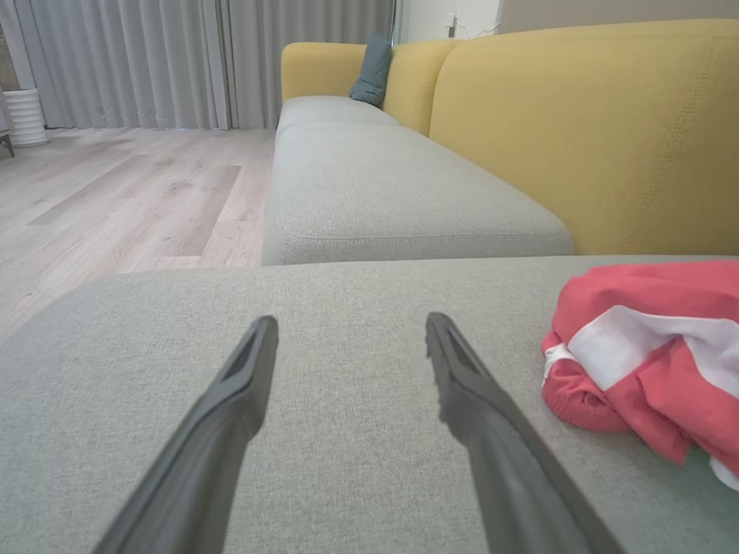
- the depth at the point at 206,241? Reply in plain English.
- Estimated at 1.331 m.
- Say how far the point at 206,241 is from the garment located at 680,369. Reply in plain English.
- Estimated: 1.368 m.
- If I drew a straight line from the point at 118,206 to the point at 501,438, how long would it be? Reply in plain English.
- Roughly 1.907 m in a straight line.
